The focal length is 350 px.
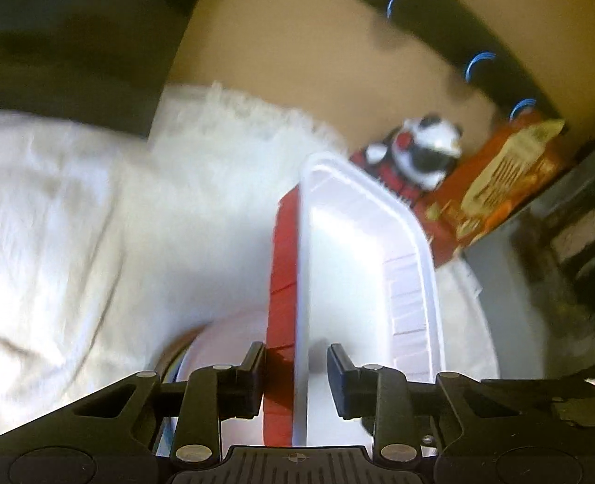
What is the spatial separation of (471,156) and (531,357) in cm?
37.2

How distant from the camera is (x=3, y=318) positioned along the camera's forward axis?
0.234m

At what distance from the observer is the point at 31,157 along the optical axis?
0.285 meters

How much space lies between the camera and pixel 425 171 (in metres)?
0.428

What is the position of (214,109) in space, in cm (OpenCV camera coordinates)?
(-10.9, -17.5, 42.8)

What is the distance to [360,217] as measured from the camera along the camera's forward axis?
0.217 metres

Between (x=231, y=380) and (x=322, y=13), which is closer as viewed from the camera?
(x=231, y=380)

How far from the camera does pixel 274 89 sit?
0.456 metres

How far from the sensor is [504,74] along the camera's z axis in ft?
1.380

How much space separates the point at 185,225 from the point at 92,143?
0.153 meters

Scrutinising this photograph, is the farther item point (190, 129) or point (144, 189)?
point (190, 129)

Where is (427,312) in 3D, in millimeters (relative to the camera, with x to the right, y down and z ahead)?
(81, 43, 202)

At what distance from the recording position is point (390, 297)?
0.222 metres

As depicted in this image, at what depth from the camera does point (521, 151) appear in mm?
403

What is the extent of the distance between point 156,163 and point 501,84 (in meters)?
0.509

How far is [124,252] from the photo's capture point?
351mm

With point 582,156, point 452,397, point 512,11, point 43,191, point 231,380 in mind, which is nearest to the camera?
point 452,397

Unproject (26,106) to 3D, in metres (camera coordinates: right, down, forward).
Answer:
(-0.296, -0.156, 0.276)

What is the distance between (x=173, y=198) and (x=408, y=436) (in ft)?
1.287

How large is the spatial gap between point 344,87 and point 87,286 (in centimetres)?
41.3

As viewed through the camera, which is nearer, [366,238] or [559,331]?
[366,238]

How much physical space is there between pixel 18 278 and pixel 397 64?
1.731 ft

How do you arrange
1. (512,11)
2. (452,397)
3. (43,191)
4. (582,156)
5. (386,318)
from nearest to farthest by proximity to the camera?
(452,397) < (386,318) < (43,191) < (512,11) < (582,156)
